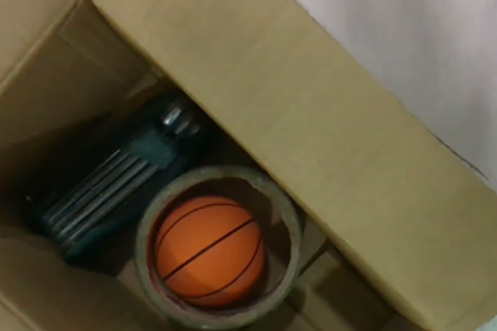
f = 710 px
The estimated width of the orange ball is 6 centimetres.
